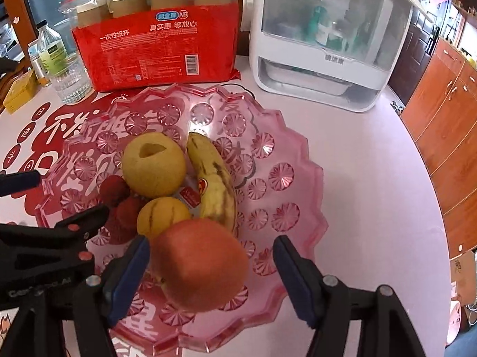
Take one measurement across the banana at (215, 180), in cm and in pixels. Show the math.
Actual size ≈ 3.1 cm
Endpoints: (198, 184), (231, 178)
Size in pixels = sqrt((231 - 198)^2 + (184 - 178)^2) = 34 px
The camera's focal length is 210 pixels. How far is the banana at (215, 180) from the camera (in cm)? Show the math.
Distance = focal length * actual size / size in pixels = 210 * 3.1 / 34 = 19.1 cm
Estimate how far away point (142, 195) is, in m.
0.200
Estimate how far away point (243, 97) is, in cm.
22.6
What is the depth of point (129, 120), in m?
0.239
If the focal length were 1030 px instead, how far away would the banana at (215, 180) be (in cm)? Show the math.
Distance = focal length * actual size / size in pixels = 1030 * 3.1 / 34 = 93.9 cm
